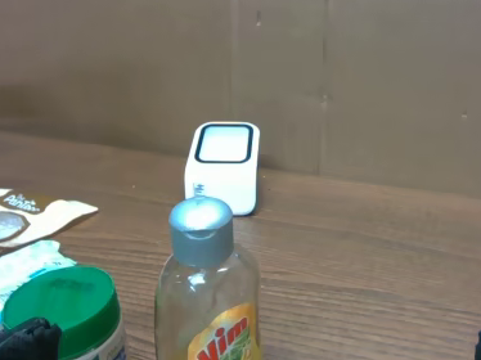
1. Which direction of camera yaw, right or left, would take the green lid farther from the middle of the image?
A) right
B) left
A)
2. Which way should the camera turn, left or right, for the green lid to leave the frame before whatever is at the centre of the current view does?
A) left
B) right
B)
